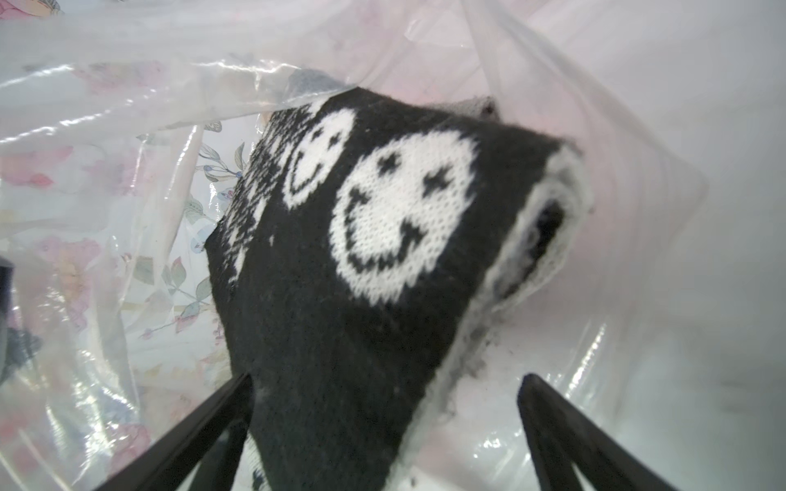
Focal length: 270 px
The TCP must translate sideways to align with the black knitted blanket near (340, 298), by 2 cm left.
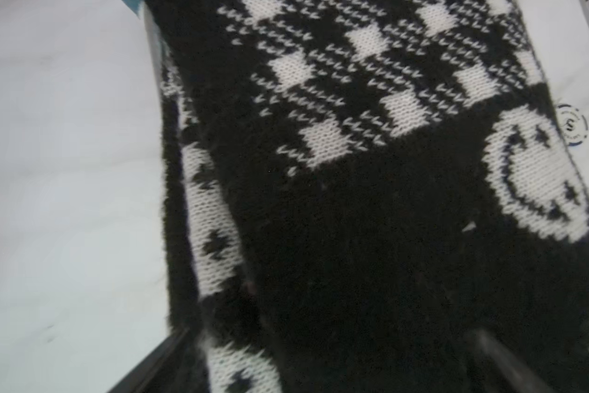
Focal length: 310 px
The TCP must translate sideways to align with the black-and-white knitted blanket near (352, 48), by 1 cm right.
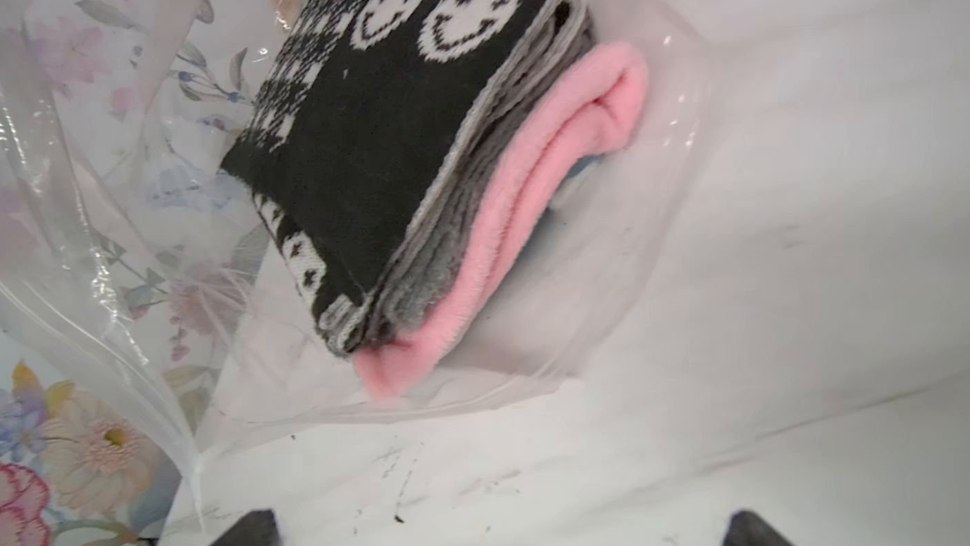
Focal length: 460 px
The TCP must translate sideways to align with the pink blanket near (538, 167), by 2 cm right.
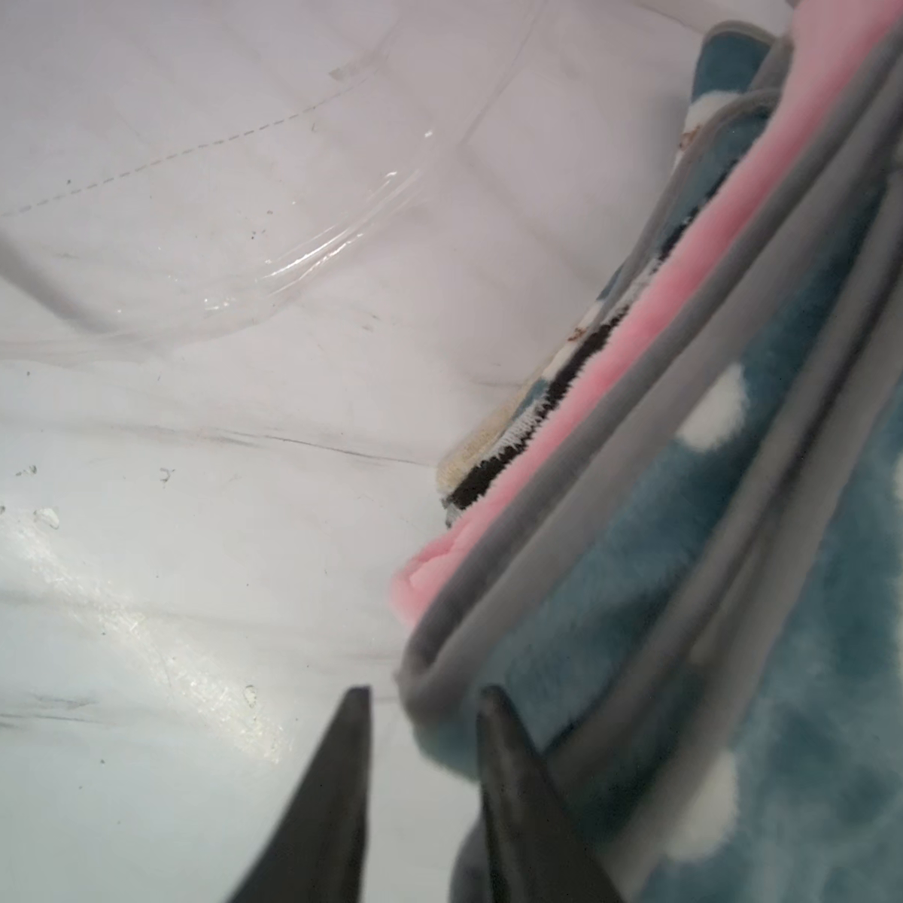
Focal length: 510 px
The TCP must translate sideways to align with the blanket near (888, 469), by 9 cm right.
